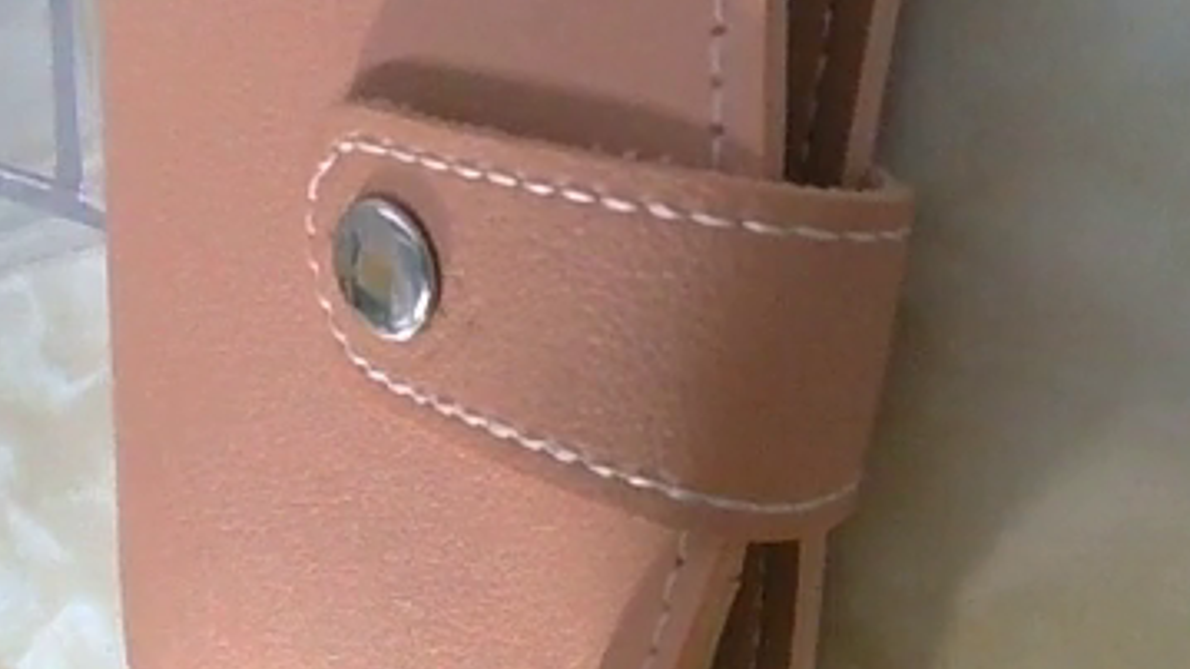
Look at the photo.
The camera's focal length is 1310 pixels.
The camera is 3 inches above the table.
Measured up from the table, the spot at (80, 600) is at 0 inches.
